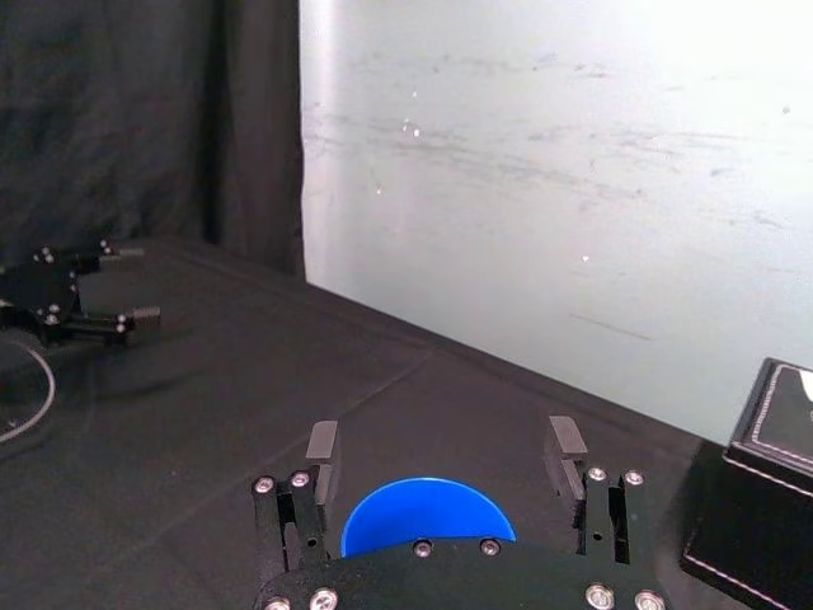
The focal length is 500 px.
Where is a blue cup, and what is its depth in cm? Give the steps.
Location: (410, 508)
Endpoints: (348, 520), (497, 506)
Span in the image = √((497 - 348)² + (520 - 506)²) = 150 px
Real span ≈ 5.9 cm
Distance = focal length · real span / span in the image = 500 · 5.9 / 150 = 19.7 cm
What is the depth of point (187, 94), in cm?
76.8
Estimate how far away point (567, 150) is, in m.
0.67
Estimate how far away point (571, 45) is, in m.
0.62
